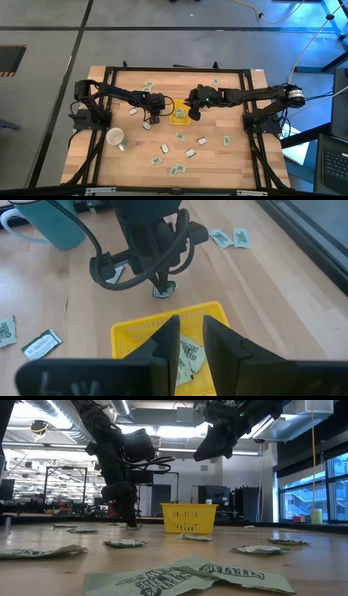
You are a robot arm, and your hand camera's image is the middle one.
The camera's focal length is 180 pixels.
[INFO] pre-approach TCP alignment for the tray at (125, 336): left 80 mm, down 86 mm
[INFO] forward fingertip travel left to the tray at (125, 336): 120 mm
